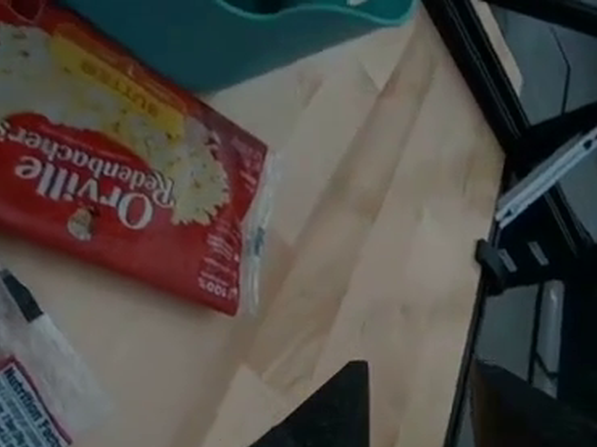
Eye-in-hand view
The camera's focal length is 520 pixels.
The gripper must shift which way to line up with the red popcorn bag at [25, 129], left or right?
Left
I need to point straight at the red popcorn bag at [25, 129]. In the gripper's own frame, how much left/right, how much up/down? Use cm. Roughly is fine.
Left: 14 centimeters, up: 5 centimeters
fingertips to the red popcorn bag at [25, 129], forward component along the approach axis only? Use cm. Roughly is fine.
About 11 centimeters
